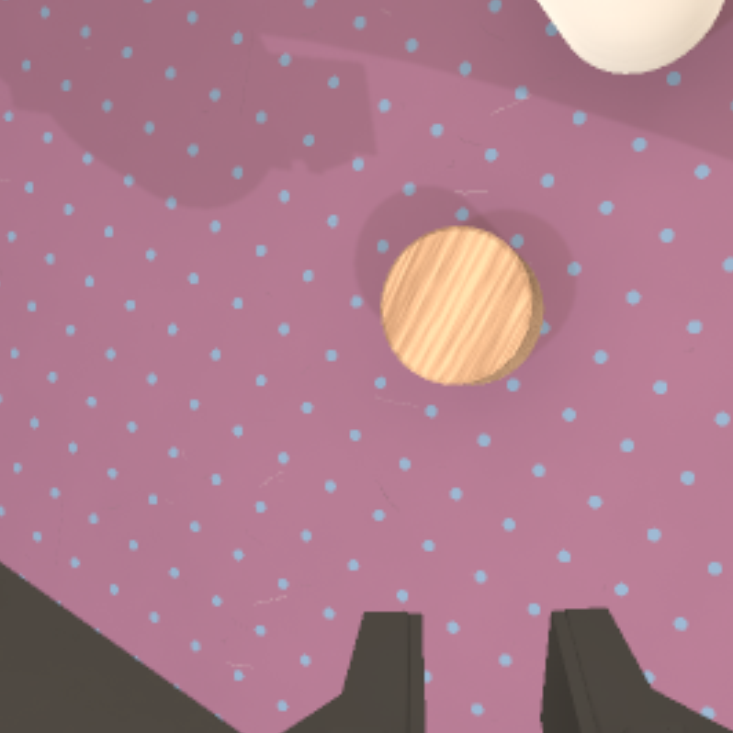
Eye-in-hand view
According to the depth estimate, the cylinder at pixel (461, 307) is two hundred fifty-two millimetres from the camera.
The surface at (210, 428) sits three hundred fourteen millimetres from the camera.
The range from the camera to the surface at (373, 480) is two hundred eighty-nine millimetres.
